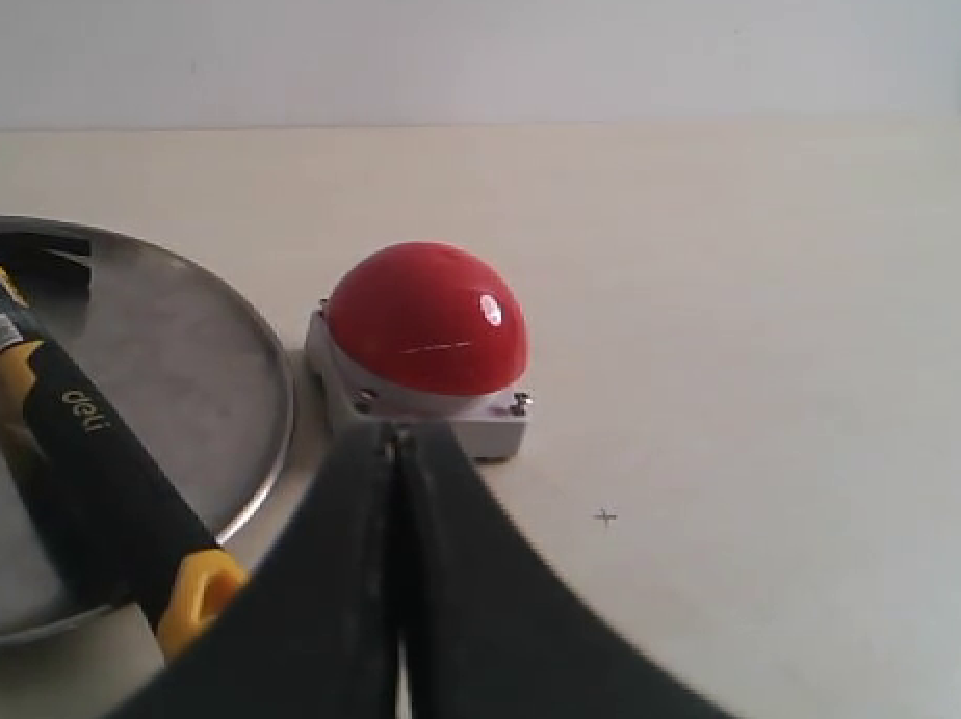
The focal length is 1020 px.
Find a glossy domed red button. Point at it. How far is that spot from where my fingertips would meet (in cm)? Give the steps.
Where the fingertips would meet: pixel (394, 496), depth ≈ 12.0 cm
Glossy domed red button: pixel (419, 312), depth ≈ 43.9 cm
Forward = object depth − fingertip depth = 43.9 − 12.0 = 31.9 cm
Right of the fingertips ≈ 1.5 cm
Down from the fingertips ≈ 0.6 cm
Distance = √(forward² + right² + down²) = √(31.9² + 1.5² + 0.6²) = 31.9 cm
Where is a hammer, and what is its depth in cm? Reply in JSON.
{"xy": [179, 572], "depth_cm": 31.3}
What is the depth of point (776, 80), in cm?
89.4
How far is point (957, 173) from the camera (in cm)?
88.4
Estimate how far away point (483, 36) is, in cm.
75.0
